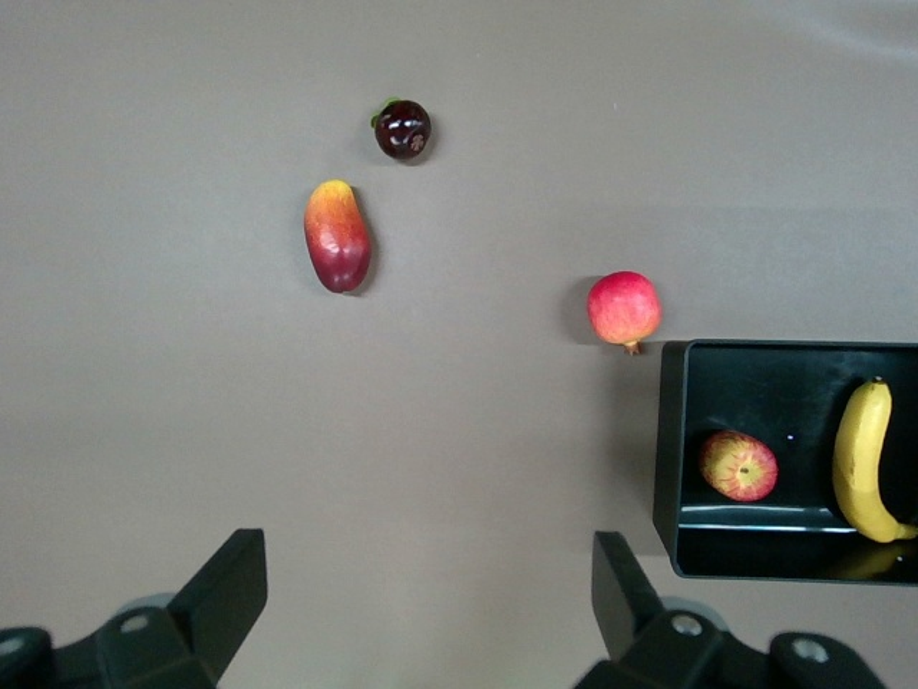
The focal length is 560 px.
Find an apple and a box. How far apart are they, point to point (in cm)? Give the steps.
Apple: at (737, 462), depth ≈ 57.6 cm
Box: at (782, 394), depth ≈ 63.3 cm
Offset in the image plane ≈ 10.4 cm
Depth offset = 63.3 − 57.6 = 5.7 cm
Total distance = √(offset in the image plane² + depth offset²) = √(10.4² + 5.7²) = 11.9 cm
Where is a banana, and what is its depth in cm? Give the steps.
Position in the image: (865, 419)
Edges: (853, 394), (882, 542)
Apparent span = √((882 − 853)² + (542 − 394)²) = 151 px
Real span ≈ 17.1 cm
Distance = focal length × real span ÷ apparent span = 560 × 17.1 ÷ 151 = 63.4 cm
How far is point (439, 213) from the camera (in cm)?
63.4
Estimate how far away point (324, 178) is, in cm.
63.6
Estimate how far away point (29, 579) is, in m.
0.701
